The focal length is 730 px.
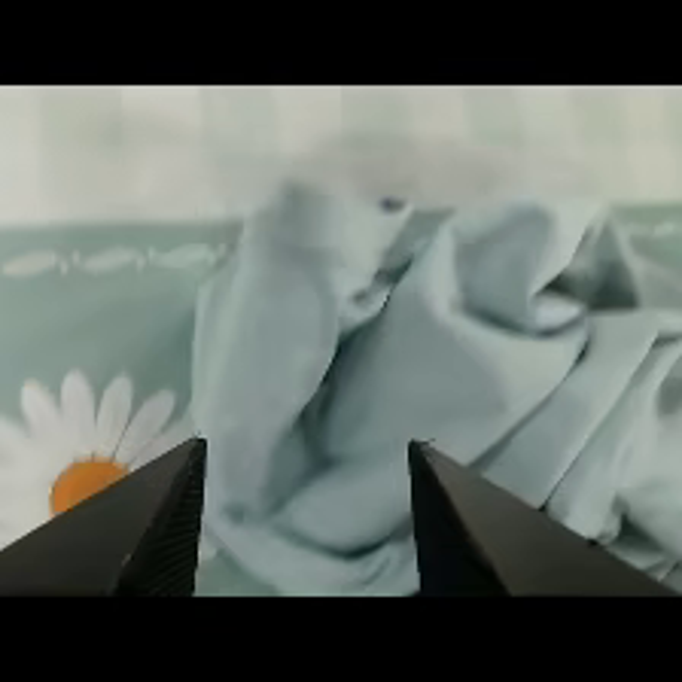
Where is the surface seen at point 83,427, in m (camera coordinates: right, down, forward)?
(-0.105, 0.034, 0.329)

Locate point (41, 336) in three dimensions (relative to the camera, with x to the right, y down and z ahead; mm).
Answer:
(-124, -7, 327)

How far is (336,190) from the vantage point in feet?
1.28

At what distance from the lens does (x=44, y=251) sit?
33.2 cm

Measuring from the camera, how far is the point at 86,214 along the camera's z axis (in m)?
0.34

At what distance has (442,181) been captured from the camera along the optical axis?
416 millimetres

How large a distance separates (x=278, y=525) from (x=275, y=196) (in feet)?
0.54

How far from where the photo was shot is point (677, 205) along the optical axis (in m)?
0.48

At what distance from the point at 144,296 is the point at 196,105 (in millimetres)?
102

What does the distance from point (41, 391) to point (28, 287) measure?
0.154 feet

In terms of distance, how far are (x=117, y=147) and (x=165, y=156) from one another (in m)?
0.02

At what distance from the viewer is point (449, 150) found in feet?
1.38

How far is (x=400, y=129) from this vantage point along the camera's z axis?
41.0 cm

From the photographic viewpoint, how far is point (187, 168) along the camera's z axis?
362 millimetres

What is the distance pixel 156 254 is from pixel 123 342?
0.151 ft

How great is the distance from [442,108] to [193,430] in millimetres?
234

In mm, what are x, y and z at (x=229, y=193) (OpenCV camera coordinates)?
(-44, -80, 368)

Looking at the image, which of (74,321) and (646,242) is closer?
(74,321)

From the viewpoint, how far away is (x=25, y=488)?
1.042 ft

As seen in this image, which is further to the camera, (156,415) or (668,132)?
(668,132)
